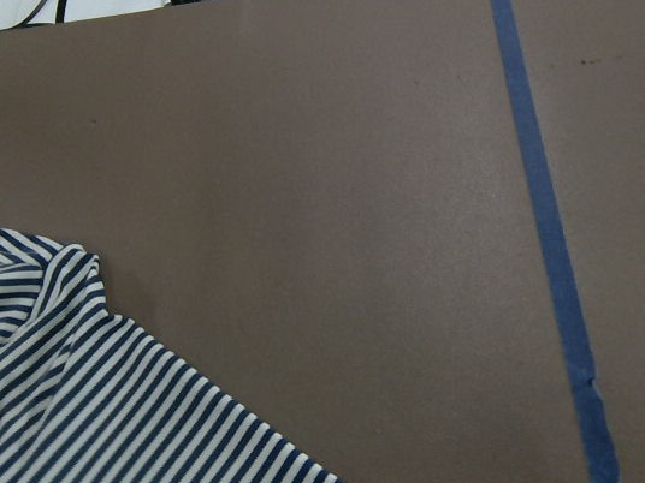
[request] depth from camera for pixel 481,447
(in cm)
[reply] 20
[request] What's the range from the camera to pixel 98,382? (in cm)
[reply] 23
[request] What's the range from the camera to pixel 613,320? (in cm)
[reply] 21
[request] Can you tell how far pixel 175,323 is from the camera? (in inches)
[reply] 9
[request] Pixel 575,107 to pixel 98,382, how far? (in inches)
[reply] 9
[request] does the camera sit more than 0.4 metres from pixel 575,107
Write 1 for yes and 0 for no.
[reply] 0
